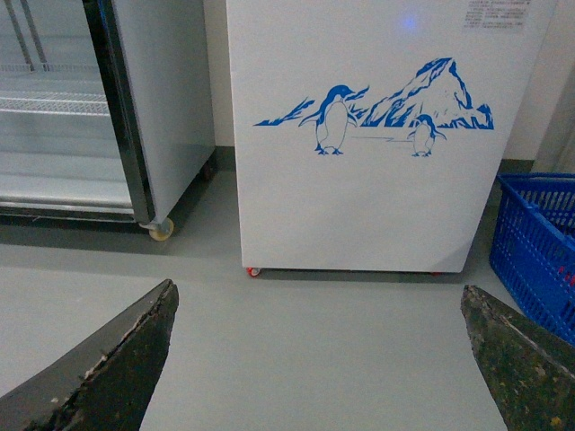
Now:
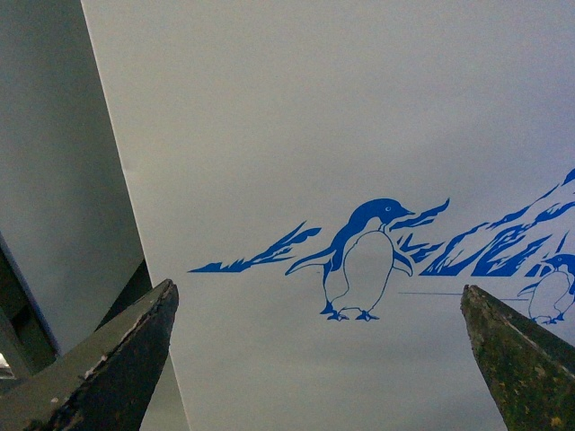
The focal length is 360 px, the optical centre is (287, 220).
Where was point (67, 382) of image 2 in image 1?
on the gripper
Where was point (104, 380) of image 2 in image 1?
on the gripper
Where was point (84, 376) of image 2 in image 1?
on the gripper
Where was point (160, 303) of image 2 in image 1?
on the gripper
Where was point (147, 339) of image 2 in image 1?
on the gripper
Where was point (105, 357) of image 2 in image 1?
on the gripper
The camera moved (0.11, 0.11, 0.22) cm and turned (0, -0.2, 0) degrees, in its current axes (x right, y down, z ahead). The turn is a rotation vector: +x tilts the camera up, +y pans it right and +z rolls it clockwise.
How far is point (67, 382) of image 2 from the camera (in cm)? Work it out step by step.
Same point in image 1: it moves with the camera, so can't triangulate
Depth by eye ≈ 6.2 cm
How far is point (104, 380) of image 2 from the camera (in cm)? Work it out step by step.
Same point in image 1: it moves with the camera, so can't triangulate
Depth by eye ≈ 6.7 cm
